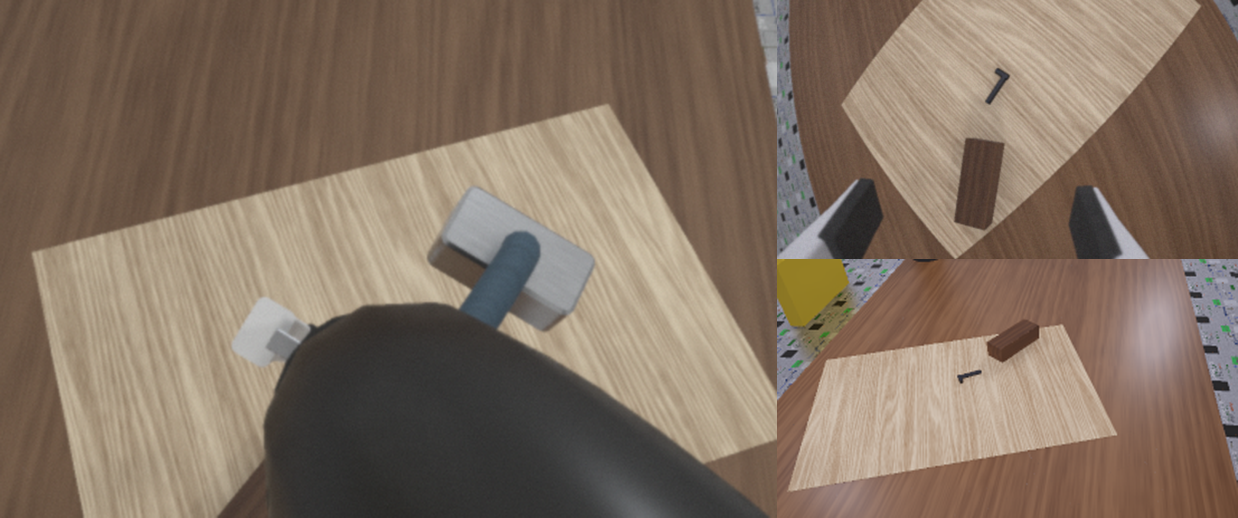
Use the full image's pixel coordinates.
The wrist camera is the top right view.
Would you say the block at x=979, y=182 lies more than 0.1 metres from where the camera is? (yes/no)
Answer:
Yes.
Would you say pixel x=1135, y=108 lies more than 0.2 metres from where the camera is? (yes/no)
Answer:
Yes.
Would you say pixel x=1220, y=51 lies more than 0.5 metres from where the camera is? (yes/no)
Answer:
No.
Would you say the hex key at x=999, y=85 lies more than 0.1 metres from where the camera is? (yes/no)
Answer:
Yes.
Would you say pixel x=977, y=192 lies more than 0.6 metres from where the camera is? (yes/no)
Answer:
No.
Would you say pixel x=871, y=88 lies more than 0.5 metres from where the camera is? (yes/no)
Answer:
No.
